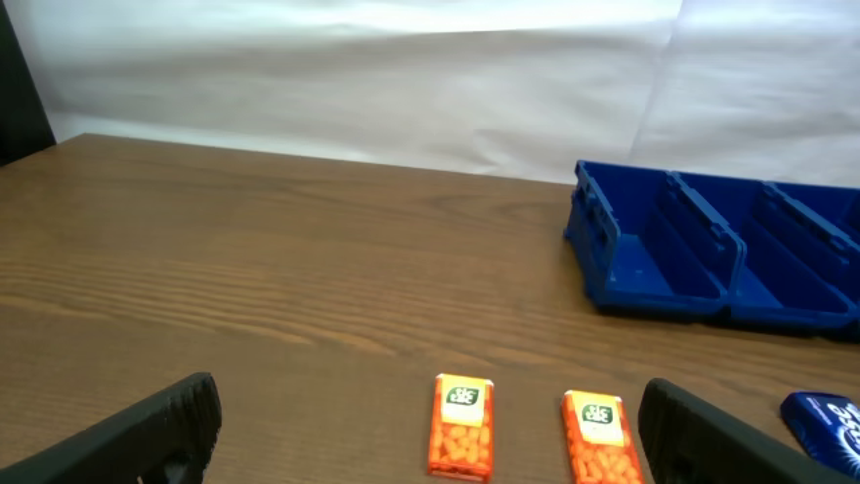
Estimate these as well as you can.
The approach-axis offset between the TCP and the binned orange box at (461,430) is 0.112 meters.
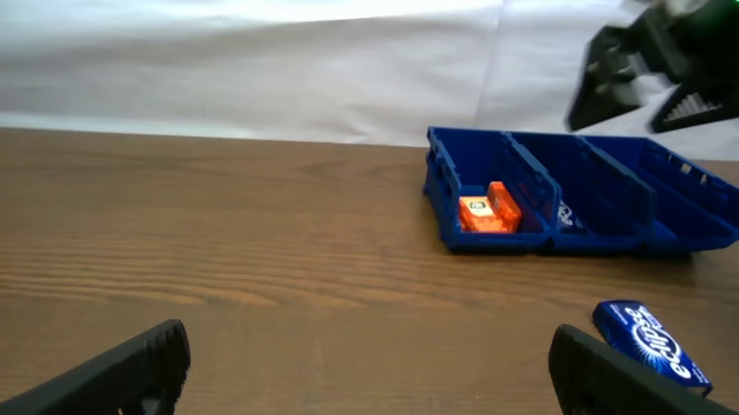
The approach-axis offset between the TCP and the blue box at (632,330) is 0.155 meters.
